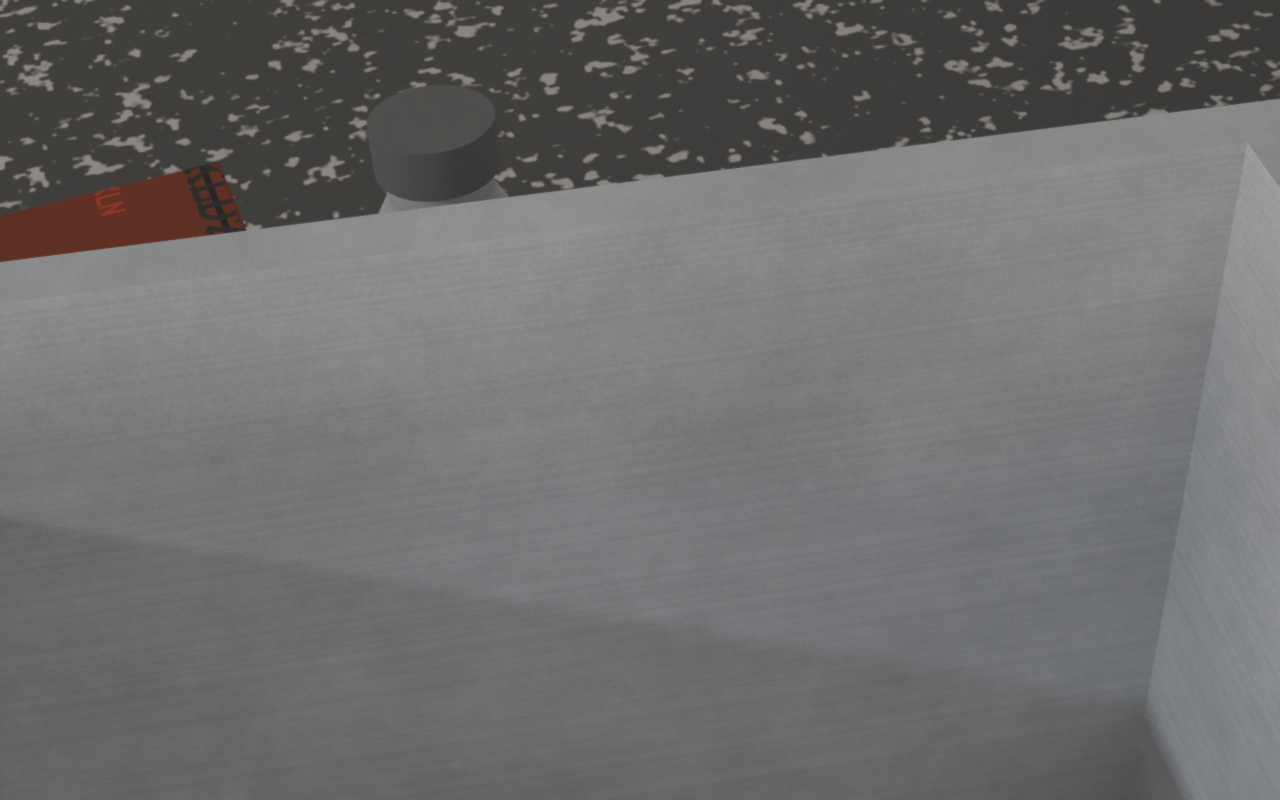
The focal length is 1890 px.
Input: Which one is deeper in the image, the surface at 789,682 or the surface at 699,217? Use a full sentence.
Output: As for the surface at 699,217 and the surface at 789,682, the farther away is the surface at 789,682.
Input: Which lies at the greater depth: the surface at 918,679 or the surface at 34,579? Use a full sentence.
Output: In this photo, of the surface at 918,679 and the surface at 34,579, the more distant one is the surface at 918,679.
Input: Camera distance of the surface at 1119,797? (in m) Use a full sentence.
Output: By my estimate, the surface at 1119,797 is 0.504 metres from the camera.
